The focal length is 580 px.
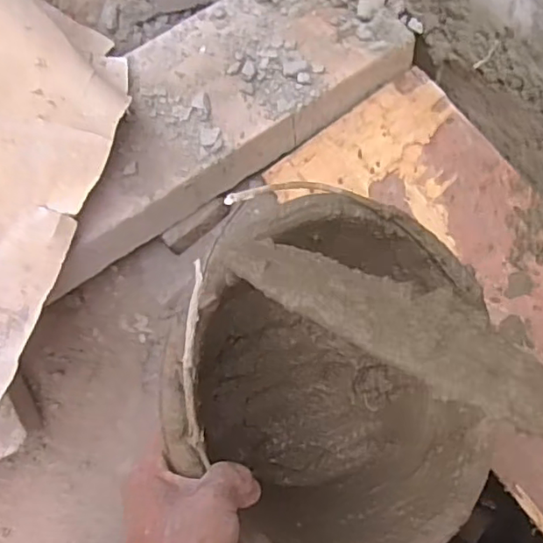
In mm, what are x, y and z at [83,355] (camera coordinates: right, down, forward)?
(-235, 105, 759)

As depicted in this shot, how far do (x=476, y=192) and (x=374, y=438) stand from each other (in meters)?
0.345

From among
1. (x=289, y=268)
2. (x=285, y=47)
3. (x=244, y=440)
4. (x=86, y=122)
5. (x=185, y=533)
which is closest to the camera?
(x=289, y=268)

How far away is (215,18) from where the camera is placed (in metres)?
0.715

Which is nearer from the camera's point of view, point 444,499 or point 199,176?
point 444,499

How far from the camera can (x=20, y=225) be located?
1.973ft

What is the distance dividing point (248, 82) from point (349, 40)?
0.135 m

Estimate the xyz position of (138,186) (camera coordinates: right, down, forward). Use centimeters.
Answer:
(-14.8, -9.7, 66.9)

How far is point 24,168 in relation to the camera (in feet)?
1.989

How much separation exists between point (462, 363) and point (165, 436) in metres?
0.211

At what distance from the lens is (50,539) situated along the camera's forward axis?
2.399 feet

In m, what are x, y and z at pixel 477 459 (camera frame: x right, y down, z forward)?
(0.152, 0.138, 0.421)

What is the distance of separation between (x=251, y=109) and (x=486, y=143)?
0.940 ft

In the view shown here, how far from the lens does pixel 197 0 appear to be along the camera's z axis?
0.833 metres

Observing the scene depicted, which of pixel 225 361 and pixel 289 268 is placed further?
pixel 225 361

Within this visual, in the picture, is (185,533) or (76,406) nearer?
(185,533)

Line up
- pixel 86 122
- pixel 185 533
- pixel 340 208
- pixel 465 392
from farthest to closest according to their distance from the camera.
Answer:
pixel 86 122 → pixel 340 208 → pixel 185 533 → pixel 465 392

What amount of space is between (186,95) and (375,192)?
0.823 ft

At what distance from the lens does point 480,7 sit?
0.621m

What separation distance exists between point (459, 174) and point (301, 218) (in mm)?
376

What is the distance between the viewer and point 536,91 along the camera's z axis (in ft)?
1.975

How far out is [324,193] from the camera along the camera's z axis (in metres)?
0.385

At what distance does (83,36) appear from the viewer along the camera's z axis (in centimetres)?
80.5
